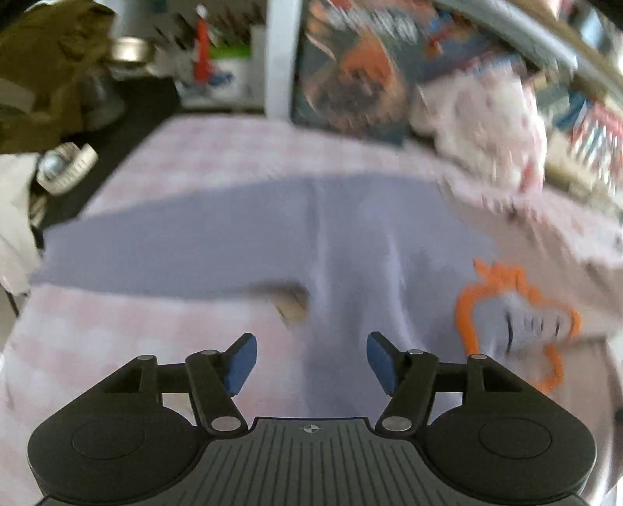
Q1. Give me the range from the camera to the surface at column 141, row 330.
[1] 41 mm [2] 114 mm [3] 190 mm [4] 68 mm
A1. [3]

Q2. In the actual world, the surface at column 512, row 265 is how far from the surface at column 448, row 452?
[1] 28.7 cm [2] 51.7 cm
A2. [1]

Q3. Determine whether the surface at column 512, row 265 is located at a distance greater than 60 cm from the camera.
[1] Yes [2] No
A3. [2]

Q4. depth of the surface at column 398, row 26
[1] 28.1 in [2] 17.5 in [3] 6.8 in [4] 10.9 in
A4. [4]

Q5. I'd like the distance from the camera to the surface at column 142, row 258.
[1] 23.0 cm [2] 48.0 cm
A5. [1]

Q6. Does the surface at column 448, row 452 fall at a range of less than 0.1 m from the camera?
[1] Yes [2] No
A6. [1]

